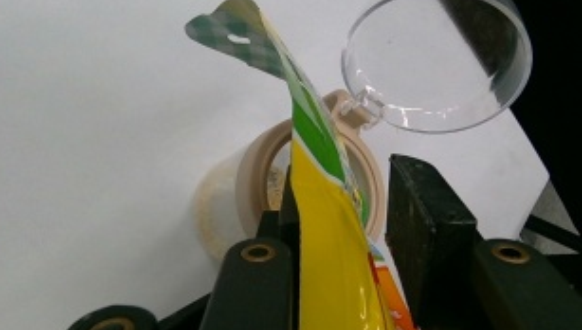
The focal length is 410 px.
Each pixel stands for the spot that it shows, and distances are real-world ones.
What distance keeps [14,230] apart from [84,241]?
1.28 inches

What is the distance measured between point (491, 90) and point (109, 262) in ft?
0.720

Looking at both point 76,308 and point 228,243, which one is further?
point 228,243

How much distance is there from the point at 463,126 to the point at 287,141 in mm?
86

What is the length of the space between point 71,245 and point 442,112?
0.208 meters

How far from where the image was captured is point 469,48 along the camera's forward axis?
0.178 metres

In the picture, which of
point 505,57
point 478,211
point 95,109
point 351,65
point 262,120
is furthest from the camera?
point 478,211

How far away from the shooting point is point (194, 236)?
260 millimetres

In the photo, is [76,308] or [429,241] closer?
[429,241]

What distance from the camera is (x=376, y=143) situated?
0.346 metres

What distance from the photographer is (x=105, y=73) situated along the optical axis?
0.841 ft

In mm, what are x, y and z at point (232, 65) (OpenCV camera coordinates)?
(-41, -70, 298)

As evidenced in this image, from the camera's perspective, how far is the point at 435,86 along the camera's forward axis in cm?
19.7

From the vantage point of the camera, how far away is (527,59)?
0.161m

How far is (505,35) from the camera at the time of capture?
163 millimetres

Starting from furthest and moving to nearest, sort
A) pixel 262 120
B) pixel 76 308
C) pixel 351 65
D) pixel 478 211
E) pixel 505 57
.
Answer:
pixel 478 211 → pixel 262 120 → pixel 76 308 → pixel 351 65 → pixel 505 57

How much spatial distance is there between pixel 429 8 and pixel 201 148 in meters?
0.165

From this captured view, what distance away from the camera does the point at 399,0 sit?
0.169 metres

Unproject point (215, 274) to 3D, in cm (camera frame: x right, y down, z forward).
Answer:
(-4.7, 6.9, 26.0)

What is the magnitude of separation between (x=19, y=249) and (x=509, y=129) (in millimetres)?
445

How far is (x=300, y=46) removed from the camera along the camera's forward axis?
1.084 ft

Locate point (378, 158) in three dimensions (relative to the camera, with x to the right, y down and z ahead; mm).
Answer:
(74, -5, 343)

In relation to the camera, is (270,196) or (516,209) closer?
(270,196)
